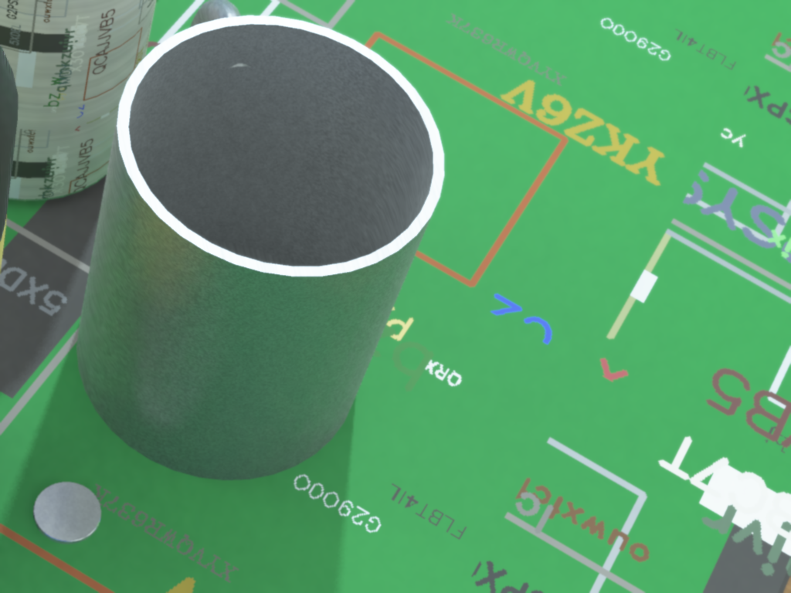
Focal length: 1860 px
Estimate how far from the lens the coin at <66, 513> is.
55.6 cm.
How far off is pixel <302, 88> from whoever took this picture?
56.0 cm.
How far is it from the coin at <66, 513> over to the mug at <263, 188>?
12.2 cm.
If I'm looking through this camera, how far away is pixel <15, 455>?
56.6 cm.
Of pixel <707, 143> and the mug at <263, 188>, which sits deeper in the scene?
Pixel <707, 143>.
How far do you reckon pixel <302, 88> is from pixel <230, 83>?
2.2 cm.
